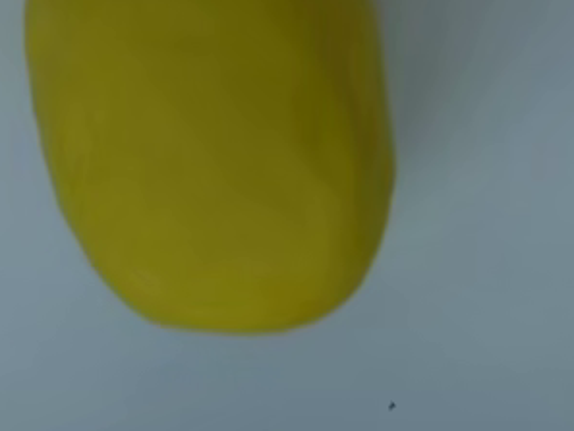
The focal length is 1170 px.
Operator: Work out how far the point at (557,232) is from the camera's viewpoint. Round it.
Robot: The point at (557,232) sits about 25 centimetres away.
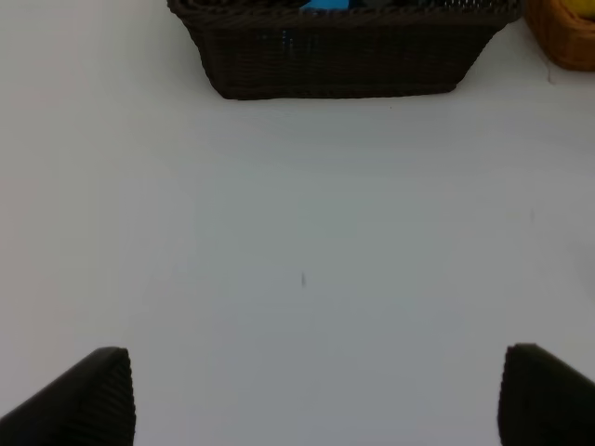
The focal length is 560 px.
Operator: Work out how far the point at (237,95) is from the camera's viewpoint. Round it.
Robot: The point at (237,95) sits about 53 centimetres away.
